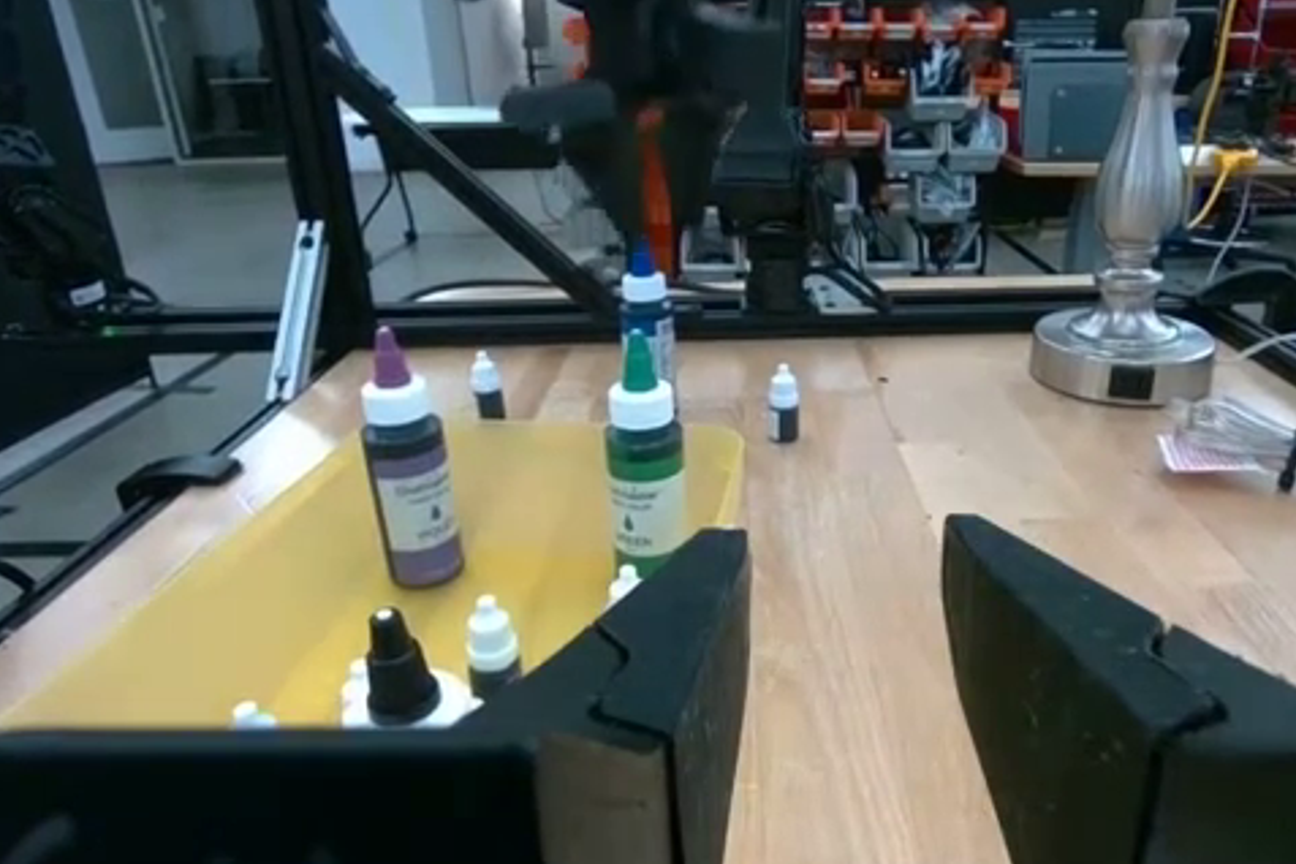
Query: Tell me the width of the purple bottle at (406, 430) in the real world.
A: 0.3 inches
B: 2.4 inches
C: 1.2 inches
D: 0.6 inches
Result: C
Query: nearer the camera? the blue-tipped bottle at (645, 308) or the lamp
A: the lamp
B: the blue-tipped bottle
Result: B
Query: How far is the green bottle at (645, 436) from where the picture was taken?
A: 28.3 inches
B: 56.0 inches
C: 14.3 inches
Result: C
